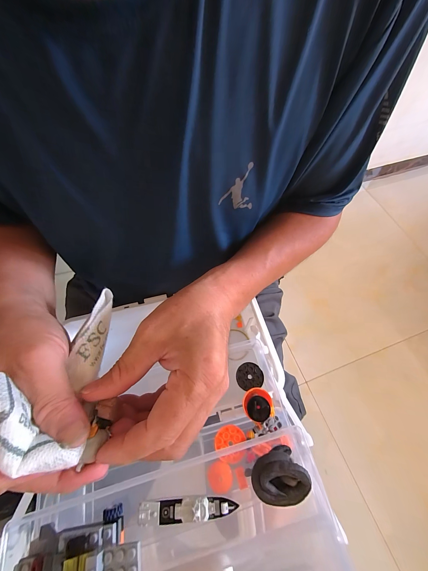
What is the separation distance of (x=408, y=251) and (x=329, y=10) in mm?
1285

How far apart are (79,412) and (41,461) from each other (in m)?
0.03

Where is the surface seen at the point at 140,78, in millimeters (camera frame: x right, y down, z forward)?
(-44, -124, 131)

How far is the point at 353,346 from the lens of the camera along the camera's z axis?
0.85 meters

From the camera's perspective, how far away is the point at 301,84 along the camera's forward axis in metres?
0.15

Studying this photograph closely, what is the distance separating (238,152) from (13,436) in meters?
0.24

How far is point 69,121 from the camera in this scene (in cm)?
14.2

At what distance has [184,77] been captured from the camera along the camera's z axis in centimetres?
13.0

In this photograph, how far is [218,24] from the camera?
0.387ft

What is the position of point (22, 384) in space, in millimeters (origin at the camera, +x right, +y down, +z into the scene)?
(-129, 66, 146)

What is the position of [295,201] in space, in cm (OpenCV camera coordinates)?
(10.1, -10.4, 27.1)

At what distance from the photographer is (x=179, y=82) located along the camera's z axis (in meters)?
0.13

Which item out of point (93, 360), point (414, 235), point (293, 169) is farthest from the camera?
point (414, 235)

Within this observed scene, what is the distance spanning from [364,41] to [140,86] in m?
0.14

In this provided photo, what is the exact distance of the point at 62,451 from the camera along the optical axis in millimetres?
133

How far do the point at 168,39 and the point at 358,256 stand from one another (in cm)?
118.7

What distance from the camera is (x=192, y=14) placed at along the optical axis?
0.11 m

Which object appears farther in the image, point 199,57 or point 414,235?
point 414,235

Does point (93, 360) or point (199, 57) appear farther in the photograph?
point (93, 360)

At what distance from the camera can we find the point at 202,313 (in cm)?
17.7

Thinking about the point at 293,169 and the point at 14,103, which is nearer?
the point at 14,103

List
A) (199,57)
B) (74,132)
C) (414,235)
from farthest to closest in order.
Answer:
(414,235) → (74,132) → (199,57)

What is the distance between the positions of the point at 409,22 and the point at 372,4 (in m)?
0.04
